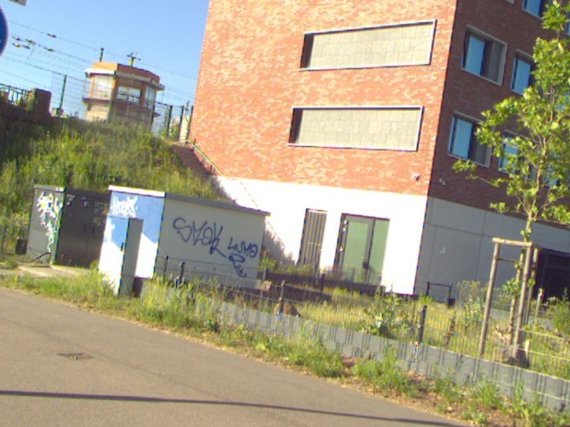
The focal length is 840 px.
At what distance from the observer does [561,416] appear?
8.32 metres

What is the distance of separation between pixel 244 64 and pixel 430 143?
11.5 metres

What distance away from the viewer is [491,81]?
31.2 meters

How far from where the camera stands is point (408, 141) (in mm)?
30500

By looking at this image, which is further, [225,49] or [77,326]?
[225,49]

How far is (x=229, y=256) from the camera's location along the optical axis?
1839 centimetres

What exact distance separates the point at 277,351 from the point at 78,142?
26315mm

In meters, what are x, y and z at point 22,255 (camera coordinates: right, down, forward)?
(-6.87, 1.06, 22.13)

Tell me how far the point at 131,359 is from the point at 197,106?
32235 millimetres

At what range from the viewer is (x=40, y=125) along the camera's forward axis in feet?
119

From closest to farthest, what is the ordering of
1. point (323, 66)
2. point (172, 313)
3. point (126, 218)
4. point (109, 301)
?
point (172, 313) → point (109, 301) → point (126, 218) → point (323, 66)

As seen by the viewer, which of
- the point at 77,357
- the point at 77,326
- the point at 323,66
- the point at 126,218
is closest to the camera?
the point at 77,357

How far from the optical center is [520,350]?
10.5 meters

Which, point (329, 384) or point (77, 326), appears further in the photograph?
point (77, 326)

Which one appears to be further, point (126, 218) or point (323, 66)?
point (323, 66)

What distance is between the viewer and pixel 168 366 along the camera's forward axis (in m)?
8.57

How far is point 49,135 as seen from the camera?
35.1 metres

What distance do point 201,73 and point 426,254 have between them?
15.9 meters

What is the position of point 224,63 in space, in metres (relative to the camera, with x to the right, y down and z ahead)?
(-2.81, -6.63, 38.98)

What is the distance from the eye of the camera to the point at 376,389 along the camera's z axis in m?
8.80

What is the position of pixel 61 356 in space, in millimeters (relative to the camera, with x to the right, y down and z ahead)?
(-2292, 1407, 8608)

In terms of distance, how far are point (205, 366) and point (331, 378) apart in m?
1.41

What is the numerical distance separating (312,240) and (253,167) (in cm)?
461
